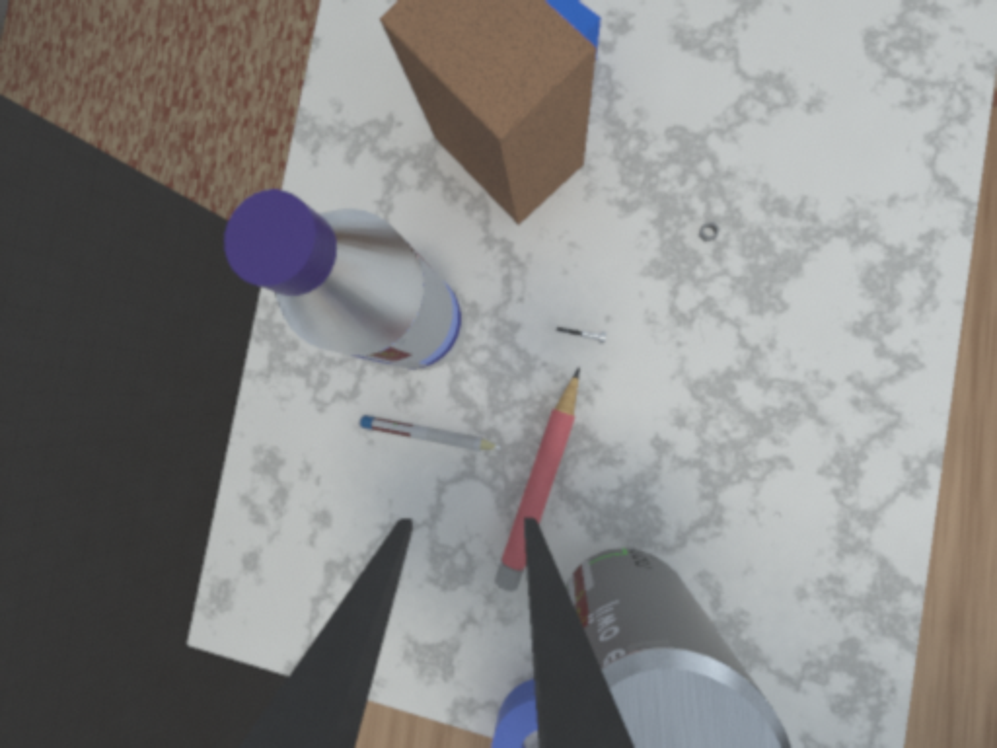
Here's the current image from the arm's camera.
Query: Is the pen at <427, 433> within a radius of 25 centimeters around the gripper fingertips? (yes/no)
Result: yes
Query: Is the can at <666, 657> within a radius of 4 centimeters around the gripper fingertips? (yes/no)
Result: no
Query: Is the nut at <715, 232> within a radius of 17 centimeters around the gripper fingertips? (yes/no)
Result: no
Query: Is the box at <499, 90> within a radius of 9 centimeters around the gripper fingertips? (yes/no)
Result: no
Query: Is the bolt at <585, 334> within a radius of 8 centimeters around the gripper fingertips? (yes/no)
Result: no
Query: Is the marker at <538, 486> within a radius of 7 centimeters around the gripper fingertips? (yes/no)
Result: no
